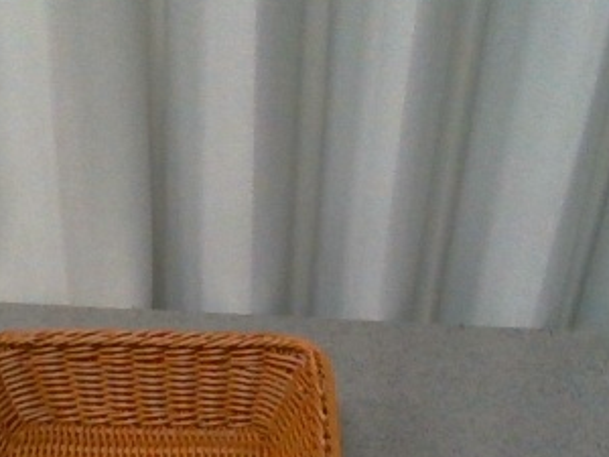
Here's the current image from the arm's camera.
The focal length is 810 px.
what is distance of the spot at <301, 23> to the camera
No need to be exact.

654 mm

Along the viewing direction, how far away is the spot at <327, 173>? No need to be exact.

705 mm

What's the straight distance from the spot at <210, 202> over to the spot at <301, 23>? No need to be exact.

158 mm

